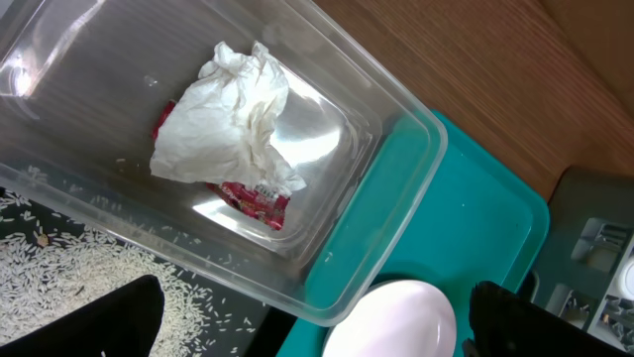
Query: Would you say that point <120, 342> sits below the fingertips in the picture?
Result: yes
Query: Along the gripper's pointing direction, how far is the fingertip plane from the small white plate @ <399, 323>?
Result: 209 millimeters
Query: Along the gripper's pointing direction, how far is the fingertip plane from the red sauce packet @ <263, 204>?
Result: 168 millimeters
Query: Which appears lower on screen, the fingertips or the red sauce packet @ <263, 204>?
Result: the fingertips
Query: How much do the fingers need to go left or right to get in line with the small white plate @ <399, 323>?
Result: 101 millimeters to the right
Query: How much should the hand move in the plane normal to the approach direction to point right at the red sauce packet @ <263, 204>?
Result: 48 millimeters to the left and 69 millimeters down
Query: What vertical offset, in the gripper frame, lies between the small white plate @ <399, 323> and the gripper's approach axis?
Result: 266 millimeters down
